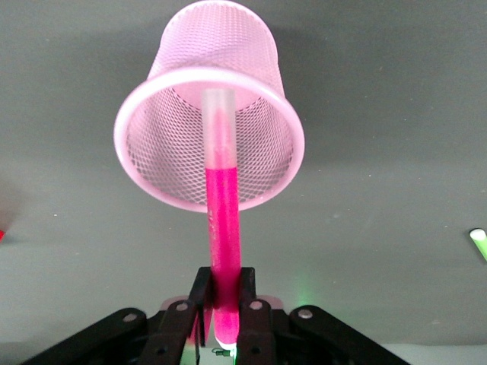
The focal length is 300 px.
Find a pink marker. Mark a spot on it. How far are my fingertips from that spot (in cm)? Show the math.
Where the fingertips would meet: pixel (227, 297), depth ≈ 16.4 cm
Pink marker: pixel (218, 100), depth ≈ 12.9 cm
Forward = object depth - fingertip depth = 12.9 - 16.4 = -3.5 cm
Right of the fingertips ≈ -0.2 cm
Down from the fingertips ≈ -9.9 cm
Total distance = √(forward² + right² + down²) = √((-3.5)² + (-0.2)² + (-9.9)²) = 10.5 cm
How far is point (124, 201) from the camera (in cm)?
31.9
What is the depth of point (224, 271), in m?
0.144
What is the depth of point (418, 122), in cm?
24.9
